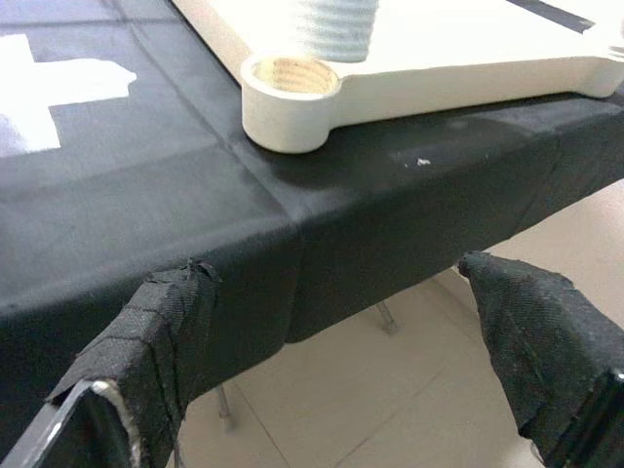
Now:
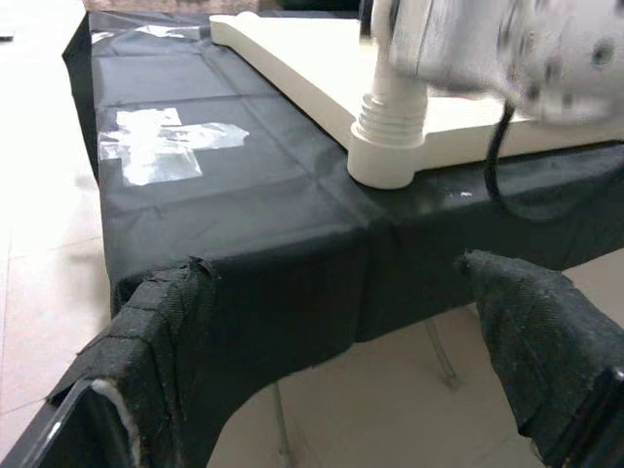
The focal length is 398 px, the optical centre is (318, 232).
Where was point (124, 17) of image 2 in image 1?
out of view
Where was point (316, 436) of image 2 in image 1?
[257, 394]
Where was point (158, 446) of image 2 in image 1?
on the gripper
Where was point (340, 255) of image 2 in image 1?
[267, 259]
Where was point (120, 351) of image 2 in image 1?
on the gripper
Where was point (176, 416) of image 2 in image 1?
on the gripper
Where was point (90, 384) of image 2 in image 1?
on the gripper
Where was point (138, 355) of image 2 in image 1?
on the gripper
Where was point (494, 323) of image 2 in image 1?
on the gripper
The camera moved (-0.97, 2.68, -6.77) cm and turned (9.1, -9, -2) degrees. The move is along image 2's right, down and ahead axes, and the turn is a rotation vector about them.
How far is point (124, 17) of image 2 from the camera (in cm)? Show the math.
Same point in image 1: out of view, so can't triangulate
Depth by eye ≈ 63.6 cm
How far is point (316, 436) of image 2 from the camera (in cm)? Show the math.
Same point in image 1: (257, 394)
Lens distortion: small
Without the rotation = (257, 394) rotated by (-9.1, 9, 2) degrees = (311, 469)
Disparity in y = 469 - 436 = 33 px
Pixels from centre = 469 - 232 = 237 px
Depth = (focal length * move down - pixels from centre * move ahead) / disparity = (398 * 2.68 - 237 * (-6.77)) / 33 = (1066.64 - (-1604.49)) / 33 = 2671.13 / 33 = 80.9 cm
